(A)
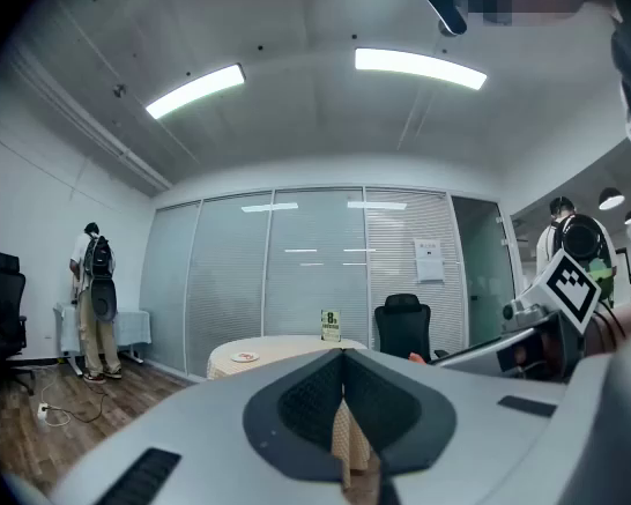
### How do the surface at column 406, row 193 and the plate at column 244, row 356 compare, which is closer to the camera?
the plate at column 244, row 356

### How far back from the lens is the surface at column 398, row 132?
roughly 2.08 metres

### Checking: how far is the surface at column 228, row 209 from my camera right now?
roughly 2.16 metres

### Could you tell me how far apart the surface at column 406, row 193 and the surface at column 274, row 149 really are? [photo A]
roughly 1.88 metres

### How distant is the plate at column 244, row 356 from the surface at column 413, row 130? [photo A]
roughly 3.21 metres

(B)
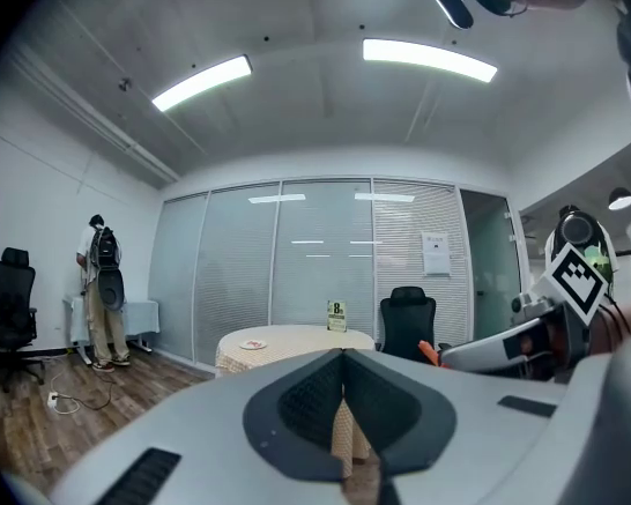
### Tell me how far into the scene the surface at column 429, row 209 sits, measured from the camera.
roughly 1.73 metres

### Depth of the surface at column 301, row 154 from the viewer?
roughly 2.17 metres

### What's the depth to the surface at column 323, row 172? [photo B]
roughly 2.05 metres

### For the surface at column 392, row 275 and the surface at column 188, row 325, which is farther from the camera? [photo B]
the surface at column 188, row 325

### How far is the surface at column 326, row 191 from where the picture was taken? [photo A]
roughly 2.03 metres

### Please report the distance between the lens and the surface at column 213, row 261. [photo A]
roughly 1.99 metres

